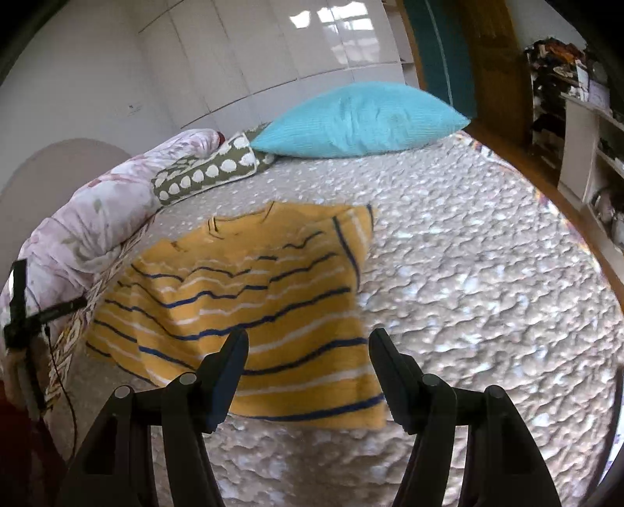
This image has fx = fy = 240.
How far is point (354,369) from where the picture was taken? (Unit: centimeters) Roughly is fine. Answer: 13 centimetres
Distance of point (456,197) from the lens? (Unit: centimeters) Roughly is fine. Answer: 25 centimetres
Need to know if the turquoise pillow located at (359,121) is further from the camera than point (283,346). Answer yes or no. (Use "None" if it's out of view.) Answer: yes
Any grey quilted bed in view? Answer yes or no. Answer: yes
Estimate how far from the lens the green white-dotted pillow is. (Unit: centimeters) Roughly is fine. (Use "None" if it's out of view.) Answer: 48 centimetres
